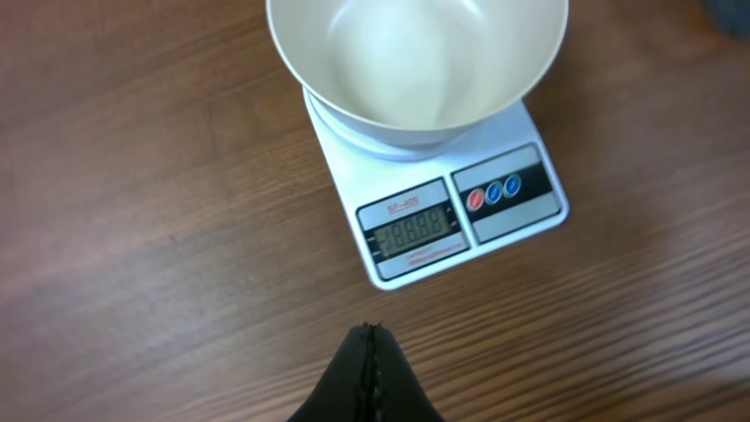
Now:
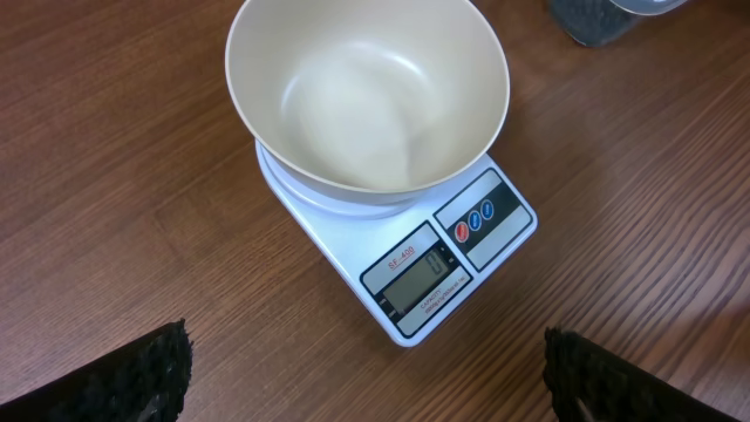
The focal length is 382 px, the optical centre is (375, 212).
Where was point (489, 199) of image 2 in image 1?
[518, 175]
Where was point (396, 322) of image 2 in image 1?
[377, 263]
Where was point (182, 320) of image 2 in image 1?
[201, 200]
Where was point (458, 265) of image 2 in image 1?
[460, 231]
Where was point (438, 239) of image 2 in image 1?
[448, 199]
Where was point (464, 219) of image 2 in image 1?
[483, 188]
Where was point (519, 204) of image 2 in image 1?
[550, 191]
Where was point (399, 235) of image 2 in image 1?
[408, 182]
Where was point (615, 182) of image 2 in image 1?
[691, 202]
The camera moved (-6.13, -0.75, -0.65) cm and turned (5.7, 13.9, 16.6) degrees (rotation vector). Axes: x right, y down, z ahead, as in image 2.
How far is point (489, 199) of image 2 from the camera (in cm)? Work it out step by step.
Match in image 1: (518, 175)
Lens distortion: small
Corrected for the turn = (518, 175) rotated by (-5.7, -13.9, -16.6) degrees = (410, 190)
Disparity in x = 410 − 489 = -79 px
Pixels from centre = 410 − 375 = 35 px
Depth = (focal length × move right − pixels from centre × move ahead) ÷ disparity = (382 × (-6.13) − 35 × (-0.65)) ÷ (-79) = (-2341.66 − (-22.75)) ÷ (-79) = -2318.91 ÷ (-79) = 29.4 cm
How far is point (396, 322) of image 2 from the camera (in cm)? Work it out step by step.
Match in image 1: (377, 263)
Lens distortion: small
Corrected for the turn = (377, 263) rotated by (-5.7, -13.9, -16.6) degrees = (304, 315)
Disparity in x = 304 − 396 = -92 px
Pixels from centre = 304 − 375 = -71 px
Depth = (focal length × move right − pixels from centre × move ahead) ÷ disparity = (382 × (-6.13) − (-71) × (-0.65)) ÷ (-92) = (-2341.66 − 46.15) ÷ (-92) = -2387.81 ÷ (-92) = 26.0 cm
